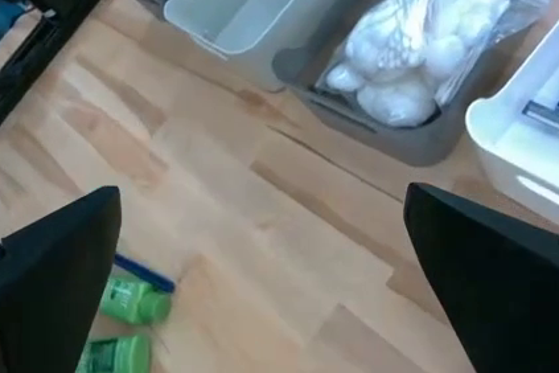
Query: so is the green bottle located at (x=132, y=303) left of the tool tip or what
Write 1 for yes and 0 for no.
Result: 1
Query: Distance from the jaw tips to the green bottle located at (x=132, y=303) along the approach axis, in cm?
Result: 20 cm
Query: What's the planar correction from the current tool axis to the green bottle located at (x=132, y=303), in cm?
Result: 10 cm left; 21 cm down
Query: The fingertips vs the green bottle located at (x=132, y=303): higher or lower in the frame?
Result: higher
